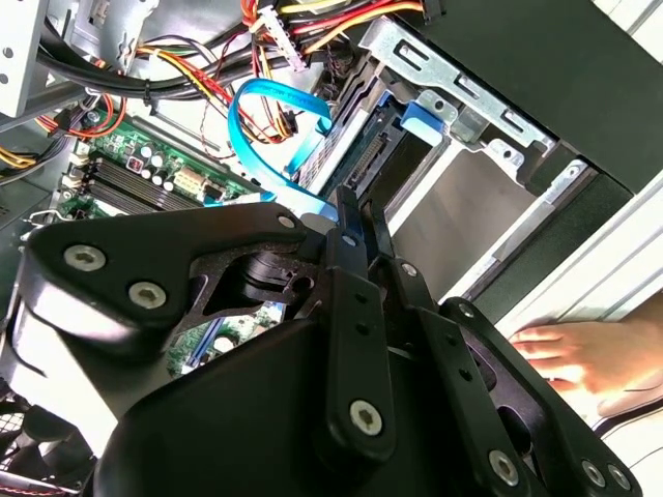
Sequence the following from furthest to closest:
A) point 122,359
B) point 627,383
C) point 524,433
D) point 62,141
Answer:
point 627,383
point 62,141
point 524,433
point 122,359

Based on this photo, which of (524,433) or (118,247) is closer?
(118,247)

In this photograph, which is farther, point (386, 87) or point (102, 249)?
point (386, 87)

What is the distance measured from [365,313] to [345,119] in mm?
142

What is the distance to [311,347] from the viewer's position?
0.274ft

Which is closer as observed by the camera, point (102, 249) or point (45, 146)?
point (102, 249)

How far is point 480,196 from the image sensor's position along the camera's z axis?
239 mm

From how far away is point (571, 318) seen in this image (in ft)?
1.39

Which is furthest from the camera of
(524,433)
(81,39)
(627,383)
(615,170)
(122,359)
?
(627,383)

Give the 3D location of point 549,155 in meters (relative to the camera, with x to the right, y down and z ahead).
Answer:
(0.084, -0.035, 0.155)

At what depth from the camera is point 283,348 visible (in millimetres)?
80

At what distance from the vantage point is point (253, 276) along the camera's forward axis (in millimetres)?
110

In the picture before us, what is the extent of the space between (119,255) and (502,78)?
128mm

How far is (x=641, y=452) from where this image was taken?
518 mm

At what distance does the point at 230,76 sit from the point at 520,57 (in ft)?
0.54

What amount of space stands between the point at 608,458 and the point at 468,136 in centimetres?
12.5

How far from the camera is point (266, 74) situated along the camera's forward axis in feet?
0.74

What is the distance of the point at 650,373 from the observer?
1.365ft

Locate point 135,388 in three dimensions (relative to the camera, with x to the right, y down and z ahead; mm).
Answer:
(-31, 23, 66)

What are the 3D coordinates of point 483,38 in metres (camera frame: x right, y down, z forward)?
(0.049, -0.067, 0.130)

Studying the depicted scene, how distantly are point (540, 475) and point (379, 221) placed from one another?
9.0 cm

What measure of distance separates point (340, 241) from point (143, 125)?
254mm

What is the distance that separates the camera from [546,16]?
0.13 m
